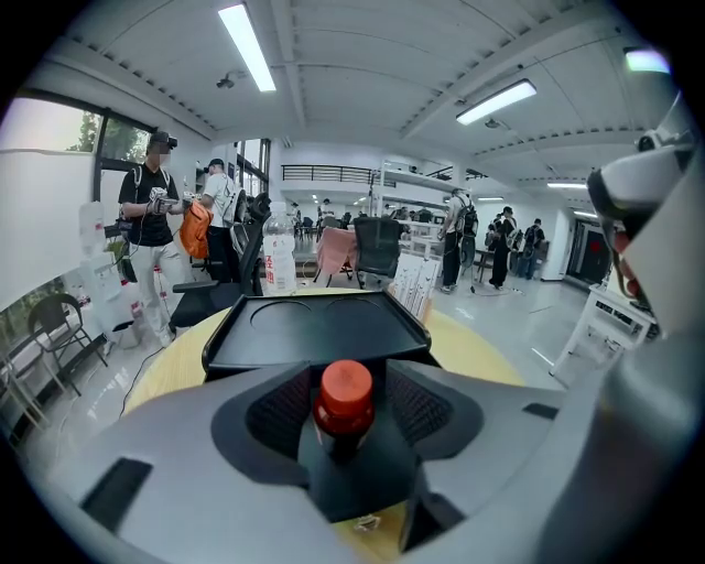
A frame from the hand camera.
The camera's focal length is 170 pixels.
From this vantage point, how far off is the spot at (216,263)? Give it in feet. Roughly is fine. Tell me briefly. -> 3 ft from the camera.
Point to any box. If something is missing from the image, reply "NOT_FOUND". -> (315,337)
